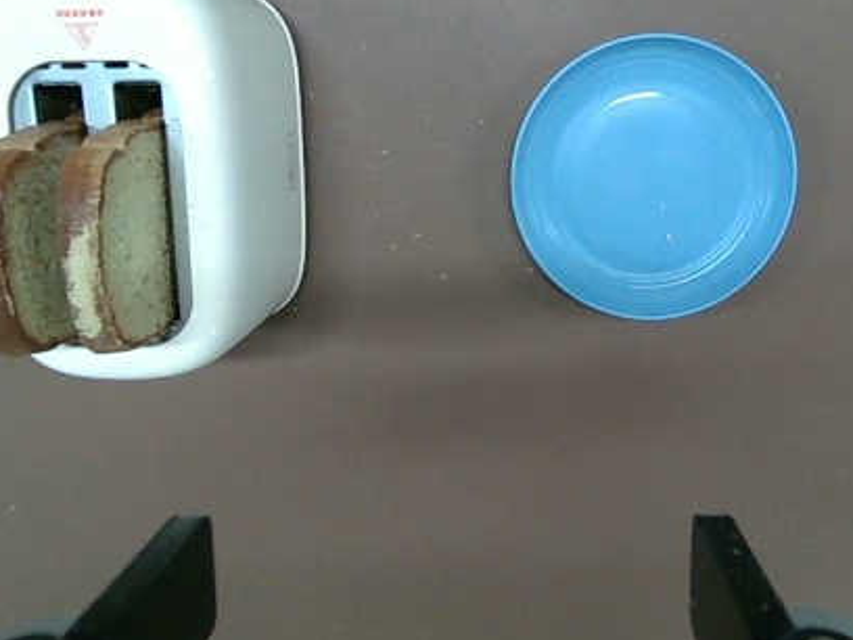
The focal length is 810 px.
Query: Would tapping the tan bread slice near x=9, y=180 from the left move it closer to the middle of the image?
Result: yes
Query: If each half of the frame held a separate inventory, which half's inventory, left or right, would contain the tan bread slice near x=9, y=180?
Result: left
